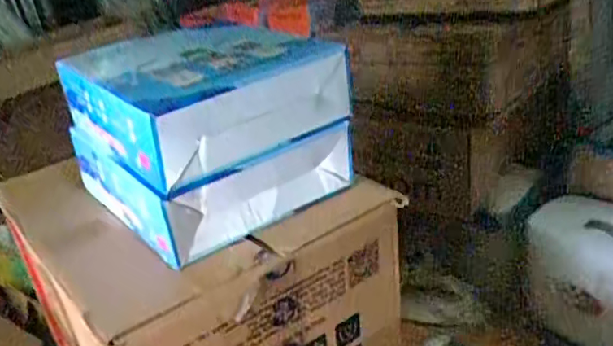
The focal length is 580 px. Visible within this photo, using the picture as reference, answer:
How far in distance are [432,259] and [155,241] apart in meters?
0.933

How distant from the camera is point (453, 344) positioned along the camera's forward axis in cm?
142.9

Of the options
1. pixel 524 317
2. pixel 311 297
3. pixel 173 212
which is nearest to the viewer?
pixel 173 212

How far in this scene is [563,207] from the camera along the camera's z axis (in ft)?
4.109

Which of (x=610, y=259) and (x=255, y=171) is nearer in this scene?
(x=255, y=171)

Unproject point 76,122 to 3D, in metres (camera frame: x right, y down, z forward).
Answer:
(-0.274, -0.060, 0.691)

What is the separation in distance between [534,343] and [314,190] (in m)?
1.029

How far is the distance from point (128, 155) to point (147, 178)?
0.048 meters

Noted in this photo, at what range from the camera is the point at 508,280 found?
4.491 ft

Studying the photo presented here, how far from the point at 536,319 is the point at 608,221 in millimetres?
300

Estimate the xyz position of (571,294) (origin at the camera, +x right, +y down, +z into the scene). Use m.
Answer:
(0.590, 0.270, 1.291)

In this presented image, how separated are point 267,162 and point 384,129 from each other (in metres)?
0.139

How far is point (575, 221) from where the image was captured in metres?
1.239

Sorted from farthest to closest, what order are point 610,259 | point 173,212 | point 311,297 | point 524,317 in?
point 524,317 → point 610,259 → point 311,297 → point 173,212

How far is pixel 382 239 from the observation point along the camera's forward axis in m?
0.616

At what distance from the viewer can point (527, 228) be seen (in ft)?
4.505

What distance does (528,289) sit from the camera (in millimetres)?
1347

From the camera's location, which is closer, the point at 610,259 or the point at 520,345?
the point at 610,259

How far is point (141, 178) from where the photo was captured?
1.771ft

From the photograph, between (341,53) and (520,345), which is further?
(520,345)

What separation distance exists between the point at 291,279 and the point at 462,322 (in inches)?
43.48

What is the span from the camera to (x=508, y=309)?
1437 mm

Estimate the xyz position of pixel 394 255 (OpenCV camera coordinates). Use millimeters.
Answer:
(99, 92, 648)
